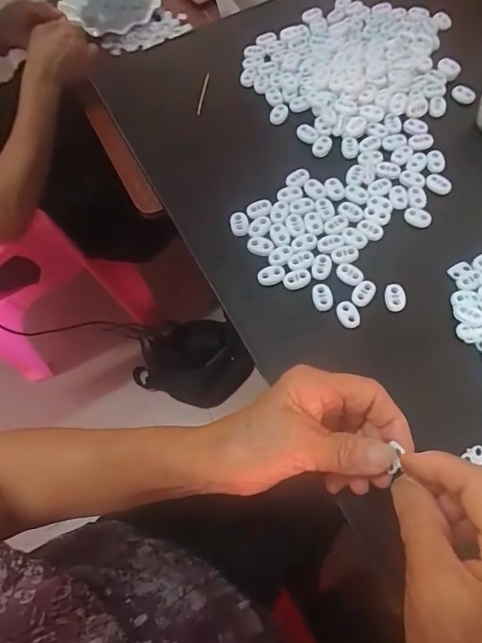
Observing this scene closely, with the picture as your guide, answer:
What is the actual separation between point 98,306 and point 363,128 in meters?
0.740

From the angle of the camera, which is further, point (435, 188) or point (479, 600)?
point (435, 188)

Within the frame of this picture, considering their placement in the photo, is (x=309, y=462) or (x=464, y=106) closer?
(x=309, y=462)

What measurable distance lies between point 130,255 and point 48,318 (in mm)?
229

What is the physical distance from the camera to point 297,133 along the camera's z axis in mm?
406

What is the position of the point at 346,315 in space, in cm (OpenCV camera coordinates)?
(8.3, -0.4, 32.8)

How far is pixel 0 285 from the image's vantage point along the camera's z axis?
0.879 meters

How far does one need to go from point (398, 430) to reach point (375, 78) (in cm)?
34.5

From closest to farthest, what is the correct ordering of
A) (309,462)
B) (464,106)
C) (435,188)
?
(309,462) < (435,188) < (464,106)

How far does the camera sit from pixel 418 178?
373 mm

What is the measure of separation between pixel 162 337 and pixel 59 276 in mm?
328

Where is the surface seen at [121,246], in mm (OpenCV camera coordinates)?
(-246, -156, 933)

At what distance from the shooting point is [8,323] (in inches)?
37.48

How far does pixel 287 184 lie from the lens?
1.255 feet

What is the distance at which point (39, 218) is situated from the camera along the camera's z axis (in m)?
0.753

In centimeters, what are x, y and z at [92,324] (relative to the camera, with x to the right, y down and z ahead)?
(-36.1, 1.0, 109.1)

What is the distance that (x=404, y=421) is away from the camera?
0.237m

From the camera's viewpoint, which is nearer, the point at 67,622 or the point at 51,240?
the point at 67,622

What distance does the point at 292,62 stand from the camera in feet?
1.447

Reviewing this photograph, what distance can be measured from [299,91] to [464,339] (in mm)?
283

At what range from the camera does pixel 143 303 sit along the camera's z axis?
3.477 ft

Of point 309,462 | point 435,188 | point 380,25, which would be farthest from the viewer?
point 380,25

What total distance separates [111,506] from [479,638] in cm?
23.8
